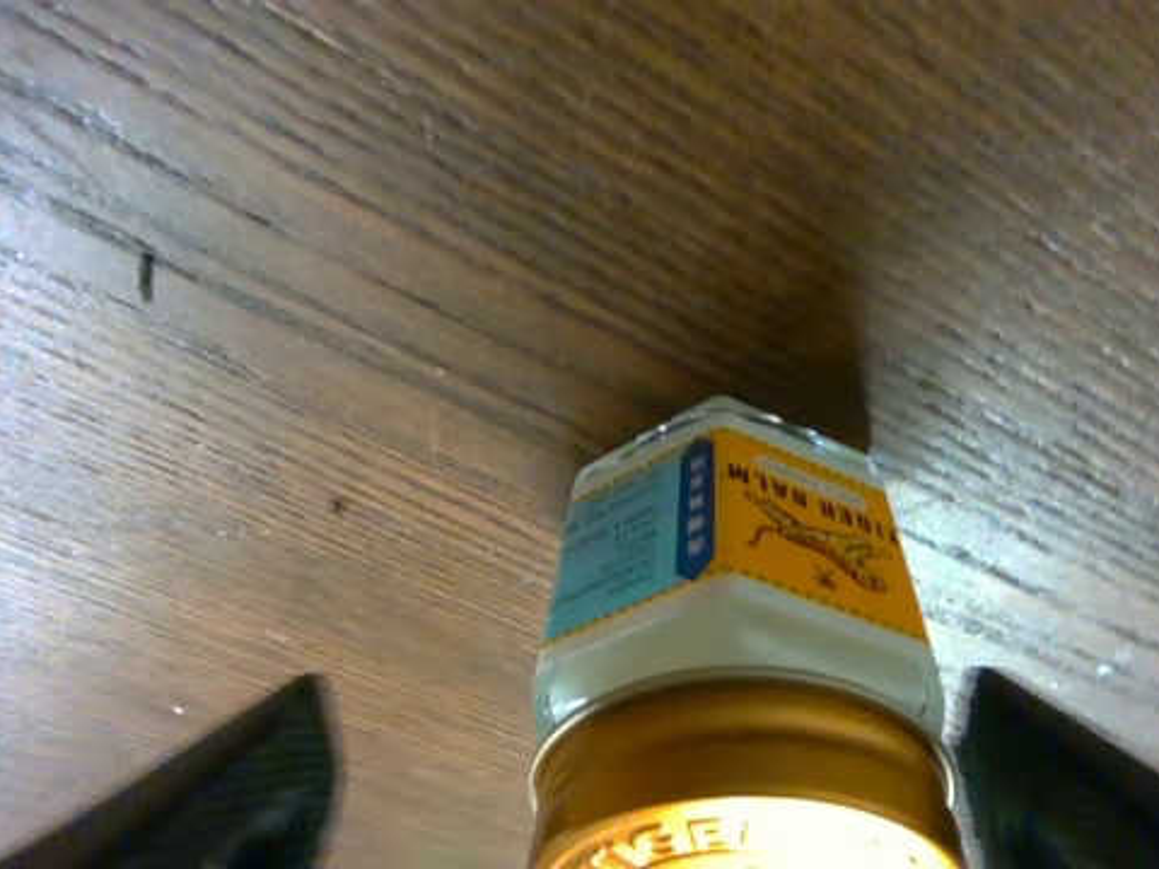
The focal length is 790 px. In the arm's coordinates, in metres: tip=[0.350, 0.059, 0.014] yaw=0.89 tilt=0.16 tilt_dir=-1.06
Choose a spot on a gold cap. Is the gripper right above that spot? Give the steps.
Gold cap: pixel (744, 773)
Where the gripper would land: (659, 567)
Offset right in the image ≈ 0.009 m
Offset up in the image ≈ 0.027 m, after correcting for the viewing angle (in raw pixels, the point is below the landing spot)
Image right, in the arm's axes = (cos(yaw), sin(yaw)) = (cos(0.89), sin(0.89)) = (0.629, 0.777)
Image up, in the arm's axes = (-sin(yaw), cos(yaw)) = (-0.777, 0.629)
Move = offset right × image right + offset up × image up = 0.009 × (0.629, 0.777) + 0.027 × (-0.777, 0.629) = (-0.015, 0.024) m
Goal = tip + move = (0.350, 0.059) + (-0.015, 0.024) = (0.335, 0.083) m
Length of the move = √((-0.015)² + 0.024²) = 0.028 m
Lined up (within 0.02 m)? 0.028 ≥ 0.02, so no
